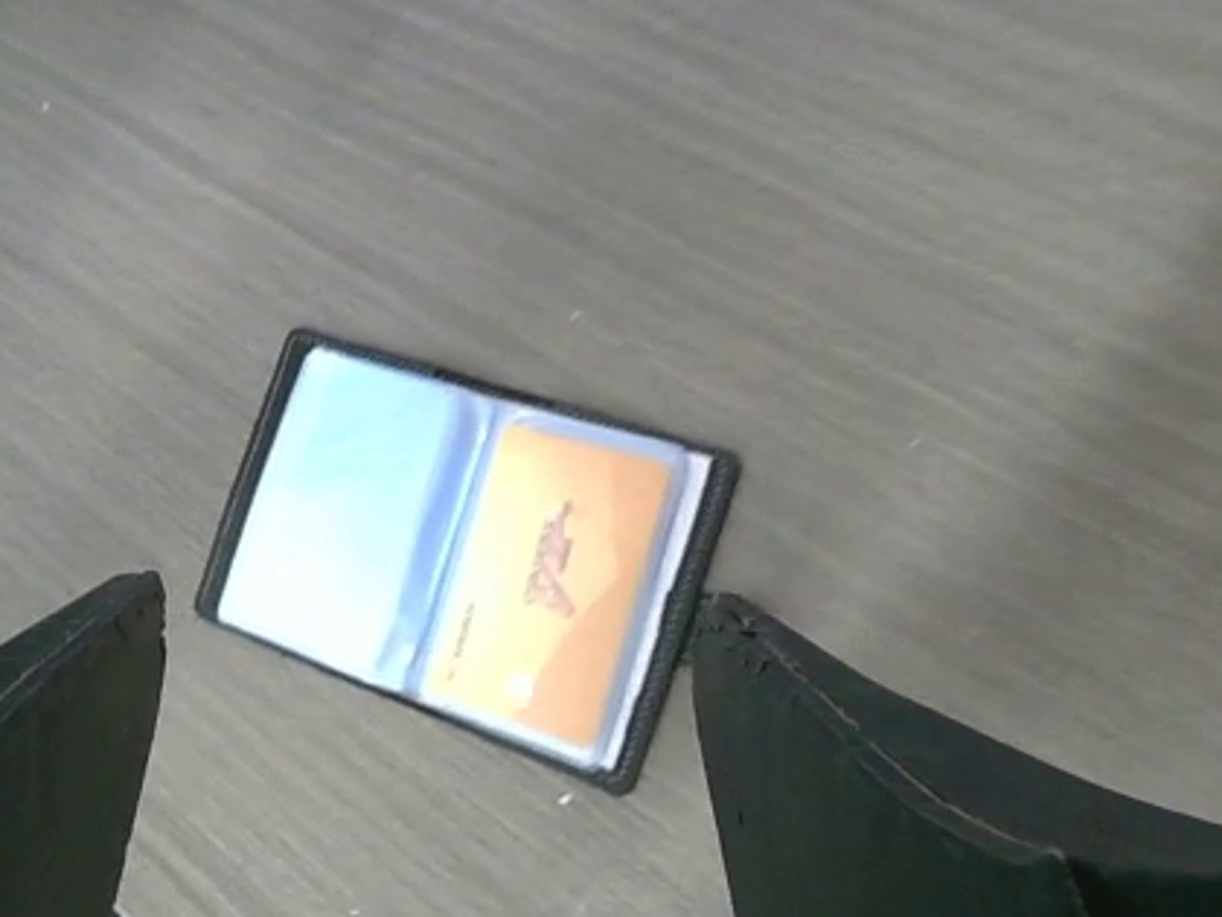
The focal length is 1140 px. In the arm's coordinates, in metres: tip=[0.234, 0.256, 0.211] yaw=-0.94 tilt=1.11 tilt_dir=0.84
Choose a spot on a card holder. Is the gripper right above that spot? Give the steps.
Card holder: pixel (475, 548)
Where the gripper would land: (697, 658)
Offset right in the picture ≈ -0.064 m
Offset up in the picture ≈ 0.033 m
Picture right, in the arm's axes = (cos(yaw), sin(yaw)) = (cos(-0.94), sin(-0.94)) = (0.590, -0.808)
Picture up, in the arm's axes = (-sin(yaw), cos(yaw)) = (0.808, 0.590)
Move = offset right × picture right + offset up × picture up = -0.064 × (0.590, -0.808) + 0.033 × (0.808, 0.590) = (-0.011, 0.071) m
Target = tip + move = (0.234, 0.256) + (-0.011, 0.071) = (0.223, 0.327) m
Length of the move = √((-0.011)² + 0.071²) = 0.072 m
Lined up (within 0.02 m)? 0.072 ≥ 0.02, so no
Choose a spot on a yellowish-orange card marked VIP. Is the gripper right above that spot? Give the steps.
Yellowish-orange card marked VIP: pixel (565, 525)
Where the gripper would land: (697, 658)
Offset right in the picture ≈ -0.035 m
Offset up in the picture ≈ 0.038 m
Picture right, in the arm's axes = (cos(yaw), sin(yaw)) = (cos(-0.94), sin(-0.94)) = (0.590, -0.808)
Picture up, in the arm's axes = (-sin(yaw), cos(yaw)) = (0.808, 0.590)
Move = offset right × picture right + offset up × picture up = -0.035 × (0.590, -0.808) + 0.038 × (0.808, 0.590) = (0.010, 0.051) m
Target = tip + move = (0.234, 0.256) + (0.010, 0.051) = (0.244, 0.307) m
Length of the move = √(0.010² + 0.051²) = 0.052 m
Lined up (within 0.02 m)? 0.052 ≥ 0.02, so no
